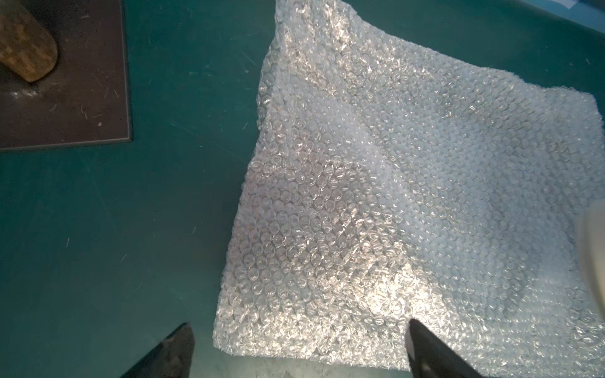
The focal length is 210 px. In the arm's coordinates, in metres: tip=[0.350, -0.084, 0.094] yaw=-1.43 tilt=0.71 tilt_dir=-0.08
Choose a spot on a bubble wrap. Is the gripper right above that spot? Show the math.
Bubble wrap: pixel (393, 196)
Spot straight below the gripper: (283, 285)
Gap right in the image: about 0.094 m
Gap up in the image: about 0.066 m
Image right, in the arm's axes = (cos(yaw), sin(yaw)) = (cos(-1.43), sin(-1.43)) = (0.140, -0.990)
Image up, in the arm's axes = (-sin(yaw), cos(yaw)) = (0.990, 0.140)
Move = gap right * image right + gap up * image up = 0.094 * (0.140, -0.990) + 0.066 * (0.990, 0.140) = (0.079, -0.084) m
New position = tip + move = (0.350, -0.084) + (0.079, -0.084) = (0.429, -0.168) m
Distance to move = sqrt(0.079^2 + (-0.084)^2) = 0.115 m
Lined up (within 0.02 m)? 0.115 >= 0.02, so no
